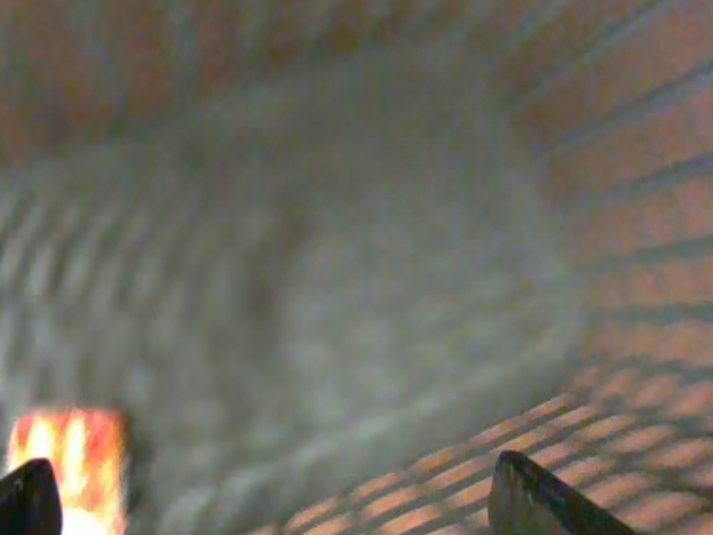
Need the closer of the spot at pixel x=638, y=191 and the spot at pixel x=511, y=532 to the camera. The spot at pixel x=511, y=532
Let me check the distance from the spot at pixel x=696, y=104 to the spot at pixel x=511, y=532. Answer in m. 0.236 m
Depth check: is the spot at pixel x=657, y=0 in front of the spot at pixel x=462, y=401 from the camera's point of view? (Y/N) Y
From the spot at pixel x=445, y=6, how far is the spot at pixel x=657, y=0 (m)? 0.107 m
